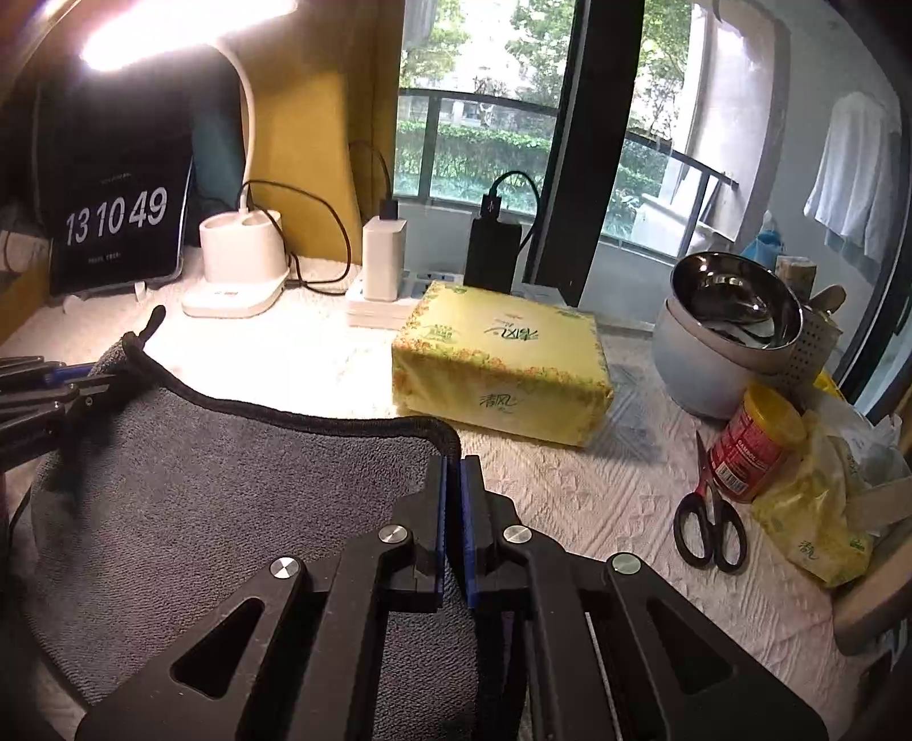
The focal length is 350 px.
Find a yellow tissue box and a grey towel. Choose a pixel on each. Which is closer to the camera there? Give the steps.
Yellow tissue box: pixel (476, 356), depth ≈ 17.8 cm
Grey towel: pixel (169, 500), depth ≈ 12.7 cm
Comparison: 12.7 < 17.8
Closer to the camera: grey towel
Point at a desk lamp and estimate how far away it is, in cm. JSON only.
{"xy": [245, 268], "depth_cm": 28.3}
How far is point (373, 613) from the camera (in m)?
0.053
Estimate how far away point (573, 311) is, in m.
0.234
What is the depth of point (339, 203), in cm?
27.7
